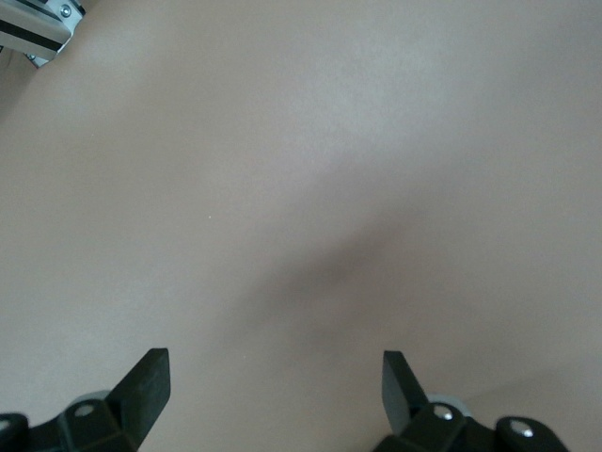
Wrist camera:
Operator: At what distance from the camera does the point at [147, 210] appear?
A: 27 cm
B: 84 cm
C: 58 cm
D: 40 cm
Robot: D
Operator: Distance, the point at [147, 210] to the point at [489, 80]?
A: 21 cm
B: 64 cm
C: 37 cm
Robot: C
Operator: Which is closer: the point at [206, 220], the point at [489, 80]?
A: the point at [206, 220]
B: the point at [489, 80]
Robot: B
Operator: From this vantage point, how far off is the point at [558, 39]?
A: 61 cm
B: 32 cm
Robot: B
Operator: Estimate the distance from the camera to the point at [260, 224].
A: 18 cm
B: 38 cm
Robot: B
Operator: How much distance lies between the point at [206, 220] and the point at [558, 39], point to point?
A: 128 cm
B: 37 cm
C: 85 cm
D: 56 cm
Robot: B
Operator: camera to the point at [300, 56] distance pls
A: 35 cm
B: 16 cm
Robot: A
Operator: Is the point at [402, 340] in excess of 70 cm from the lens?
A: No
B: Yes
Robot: A
